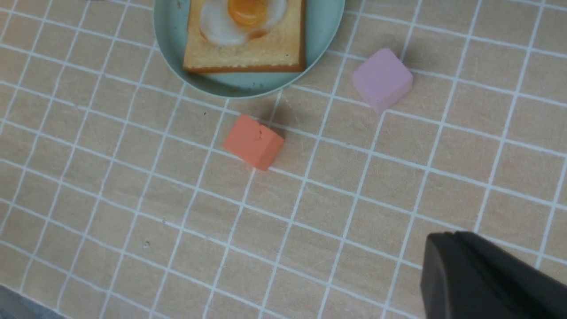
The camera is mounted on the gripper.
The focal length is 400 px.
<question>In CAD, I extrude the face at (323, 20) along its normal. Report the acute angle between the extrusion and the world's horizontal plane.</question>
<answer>75°</answer>
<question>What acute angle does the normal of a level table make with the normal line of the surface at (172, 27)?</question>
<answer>36°</answer>
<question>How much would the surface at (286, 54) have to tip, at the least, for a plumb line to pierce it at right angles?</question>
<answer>5°</answer>
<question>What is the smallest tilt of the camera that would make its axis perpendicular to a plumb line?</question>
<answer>73°</answer>
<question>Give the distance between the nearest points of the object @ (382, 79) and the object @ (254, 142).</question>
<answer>75 mm</answer>
